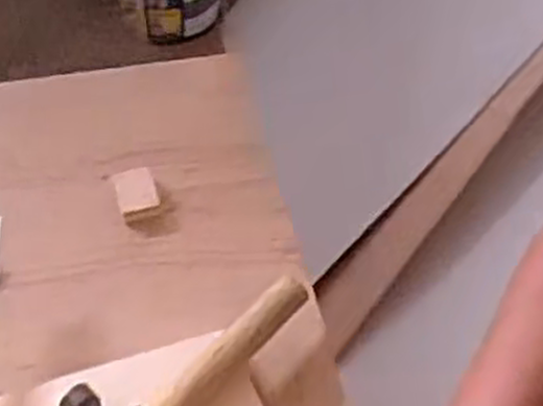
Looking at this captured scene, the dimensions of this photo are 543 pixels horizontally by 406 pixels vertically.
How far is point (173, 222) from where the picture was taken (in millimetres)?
802

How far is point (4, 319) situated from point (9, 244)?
0.249ft

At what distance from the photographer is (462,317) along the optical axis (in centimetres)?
140.8

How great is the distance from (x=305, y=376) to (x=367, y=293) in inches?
28.93

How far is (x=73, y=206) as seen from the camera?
0.805 meters

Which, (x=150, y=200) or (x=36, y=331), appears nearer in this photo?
(x=36, y=331)

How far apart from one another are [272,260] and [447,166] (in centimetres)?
66.4

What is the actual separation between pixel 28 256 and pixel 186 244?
14.7 cm

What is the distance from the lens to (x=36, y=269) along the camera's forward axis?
2.475 feet

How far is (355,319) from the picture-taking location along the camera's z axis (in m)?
1.449

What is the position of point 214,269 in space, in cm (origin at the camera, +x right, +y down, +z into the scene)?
(-5.4, 6.1, 78.5)

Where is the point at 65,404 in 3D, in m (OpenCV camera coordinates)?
(-0.156, 0.152, 0.634)

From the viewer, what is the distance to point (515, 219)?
1.381m

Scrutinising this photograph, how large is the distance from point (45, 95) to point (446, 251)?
748mm

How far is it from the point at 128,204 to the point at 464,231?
0.735 metres

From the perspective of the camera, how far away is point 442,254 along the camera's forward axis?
140.8 cm

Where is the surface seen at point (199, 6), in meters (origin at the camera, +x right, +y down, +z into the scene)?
(-0.179, -0.495, 2.079)

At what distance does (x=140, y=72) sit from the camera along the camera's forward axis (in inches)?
38.11

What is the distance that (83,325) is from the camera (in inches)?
29.21
